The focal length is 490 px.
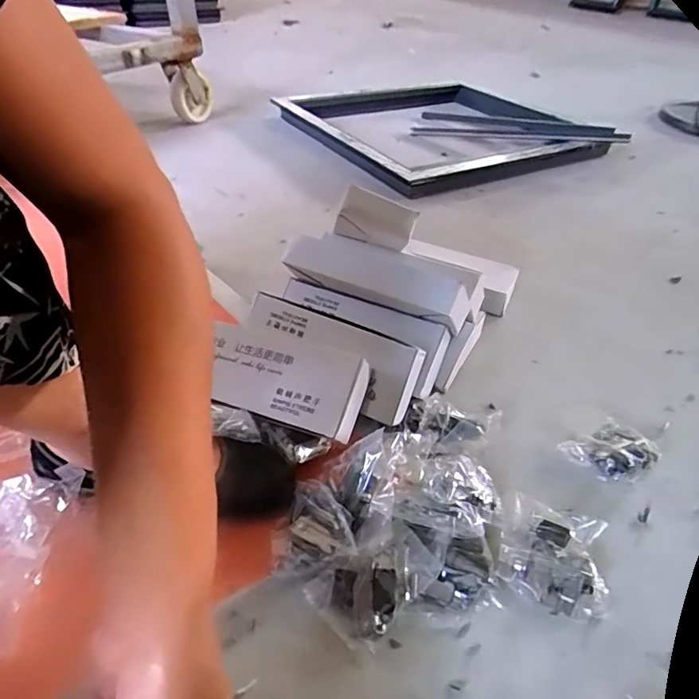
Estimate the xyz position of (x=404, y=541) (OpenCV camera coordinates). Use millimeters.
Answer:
(49, 172, 441)

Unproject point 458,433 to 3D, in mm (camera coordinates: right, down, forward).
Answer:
(119, 92, 541)

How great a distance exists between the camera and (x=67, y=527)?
46.1 centimetres

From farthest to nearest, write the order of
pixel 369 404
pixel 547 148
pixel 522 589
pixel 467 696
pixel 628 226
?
pixel 547 148 > pixel 628 226 > pixel 369 404 > pixel 522 589 > pixel 467 696

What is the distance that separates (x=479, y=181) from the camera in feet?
3.902

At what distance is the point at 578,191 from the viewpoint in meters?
1.180

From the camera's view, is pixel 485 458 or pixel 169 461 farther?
pixel 485 458

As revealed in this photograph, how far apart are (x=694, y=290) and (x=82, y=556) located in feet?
3.216

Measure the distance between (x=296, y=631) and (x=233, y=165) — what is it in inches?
43.10

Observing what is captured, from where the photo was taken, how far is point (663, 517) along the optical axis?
0.512m

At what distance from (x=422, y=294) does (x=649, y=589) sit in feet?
1.158

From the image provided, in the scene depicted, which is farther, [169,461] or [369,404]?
[369,404]

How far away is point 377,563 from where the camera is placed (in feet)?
1.410

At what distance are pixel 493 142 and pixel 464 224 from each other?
39.9cm

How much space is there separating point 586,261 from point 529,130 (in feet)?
1.608

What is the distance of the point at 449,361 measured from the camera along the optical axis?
60.6 centimetres

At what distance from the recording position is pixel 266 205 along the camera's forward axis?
3.349 feet

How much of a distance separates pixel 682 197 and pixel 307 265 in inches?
38.24

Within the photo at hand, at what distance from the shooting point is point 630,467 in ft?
1.745

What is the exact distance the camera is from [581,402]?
627mm

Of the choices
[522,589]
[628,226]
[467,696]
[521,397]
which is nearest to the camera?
[467,696]

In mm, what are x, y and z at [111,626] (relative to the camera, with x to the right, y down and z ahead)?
(-110, 127, 227)

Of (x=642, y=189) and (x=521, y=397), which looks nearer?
(x=521, y=397)
